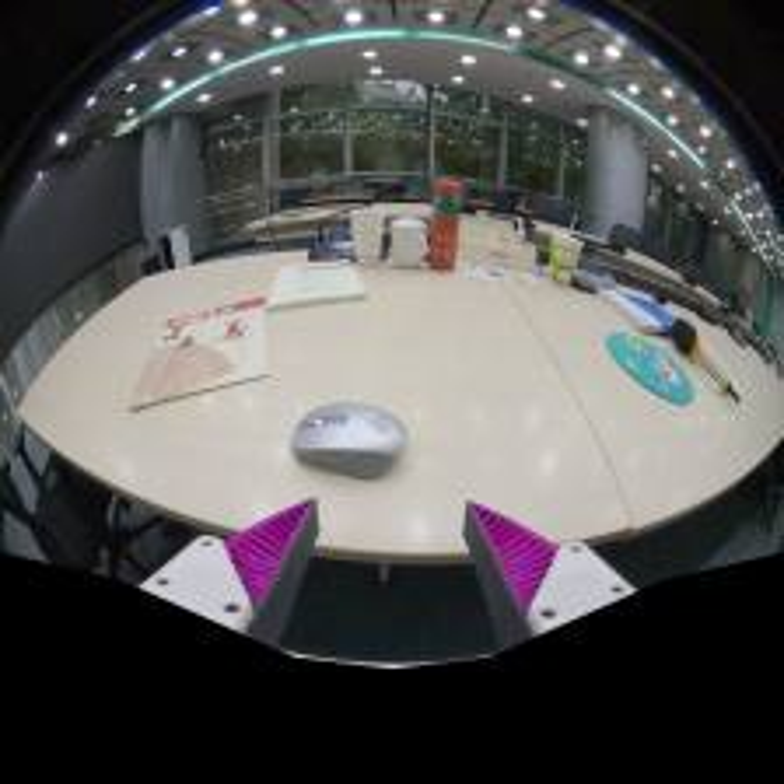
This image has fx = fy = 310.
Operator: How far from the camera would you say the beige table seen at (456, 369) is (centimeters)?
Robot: 37cm.
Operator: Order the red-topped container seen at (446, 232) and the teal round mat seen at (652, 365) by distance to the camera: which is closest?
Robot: The teal round mat.
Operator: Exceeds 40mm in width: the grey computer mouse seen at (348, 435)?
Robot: Yes.
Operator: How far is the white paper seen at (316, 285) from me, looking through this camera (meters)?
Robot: 0.57m.
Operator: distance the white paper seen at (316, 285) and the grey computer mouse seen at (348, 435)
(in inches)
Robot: 17in.
